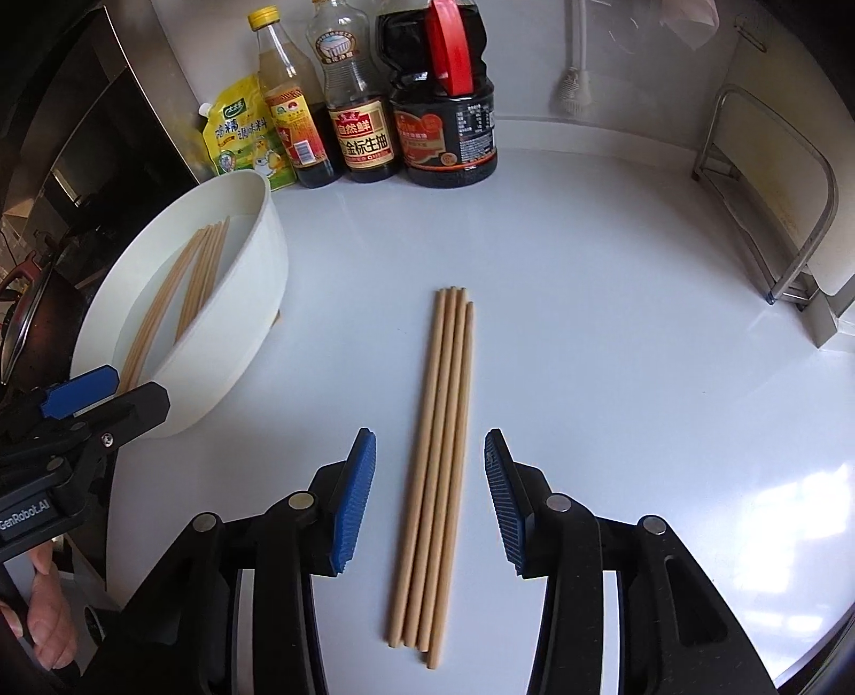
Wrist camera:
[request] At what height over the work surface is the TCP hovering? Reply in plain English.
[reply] The drop is 0.060 m.
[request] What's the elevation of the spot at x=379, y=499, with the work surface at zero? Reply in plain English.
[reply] Its height is 0.000 m.
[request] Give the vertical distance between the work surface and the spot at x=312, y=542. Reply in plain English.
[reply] Its height is 0.115 m.
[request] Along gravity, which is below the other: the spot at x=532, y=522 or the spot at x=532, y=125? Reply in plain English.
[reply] The spot at x=532, y=125 is lower.
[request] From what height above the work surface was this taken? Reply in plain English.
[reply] It's 0.190 m up.
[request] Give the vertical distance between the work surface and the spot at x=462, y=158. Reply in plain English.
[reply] It's 0.035 m up.
